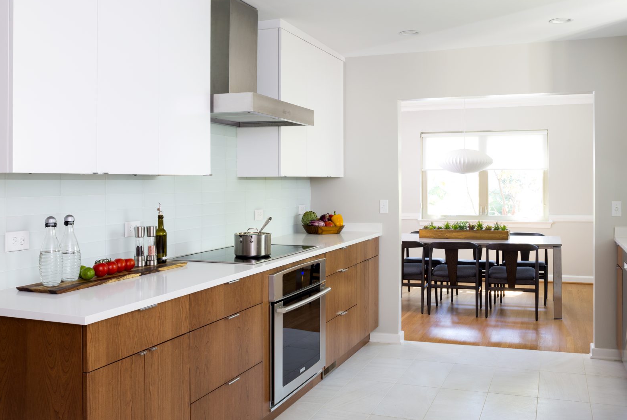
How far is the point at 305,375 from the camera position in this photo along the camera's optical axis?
3.42 metres

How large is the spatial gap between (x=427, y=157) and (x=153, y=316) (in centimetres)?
675

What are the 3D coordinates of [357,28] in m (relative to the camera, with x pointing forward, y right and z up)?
(3.99, 0.30, 1.26)

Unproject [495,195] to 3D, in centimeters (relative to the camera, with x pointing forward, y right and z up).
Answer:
(814, 255, 20)

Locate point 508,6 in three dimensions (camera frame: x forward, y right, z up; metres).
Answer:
(3.50, 1.19, 1.24)

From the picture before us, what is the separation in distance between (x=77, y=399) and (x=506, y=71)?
151 inches

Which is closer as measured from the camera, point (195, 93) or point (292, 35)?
point (195, 93)

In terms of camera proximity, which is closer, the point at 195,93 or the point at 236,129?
the point at 195,93

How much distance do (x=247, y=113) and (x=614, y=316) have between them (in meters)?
3.06

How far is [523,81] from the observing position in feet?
14.5

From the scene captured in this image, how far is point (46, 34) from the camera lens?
6.58 feet

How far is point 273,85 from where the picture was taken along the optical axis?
375 centimetres

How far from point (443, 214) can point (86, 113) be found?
6781 millimetres

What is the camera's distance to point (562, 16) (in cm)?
372

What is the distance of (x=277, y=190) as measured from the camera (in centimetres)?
449

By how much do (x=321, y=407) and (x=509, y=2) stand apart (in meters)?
2.63

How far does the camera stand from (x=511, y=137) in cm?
800

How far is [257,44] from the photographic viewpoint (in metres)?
3.74

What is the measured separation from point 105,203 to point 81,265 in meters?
0.42

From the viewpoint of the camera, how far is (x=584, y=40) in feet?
14.0

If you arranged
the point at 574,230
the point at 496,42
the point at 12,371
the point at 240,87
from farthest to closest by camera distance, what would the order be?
the point at 574,230, the point at 496,42, the point at 240,87, the point at 12,371

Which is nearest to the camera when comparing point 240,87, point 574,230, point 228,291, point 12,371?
point 12,371

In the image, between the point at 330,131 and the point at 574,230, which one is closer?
the point at 330,131
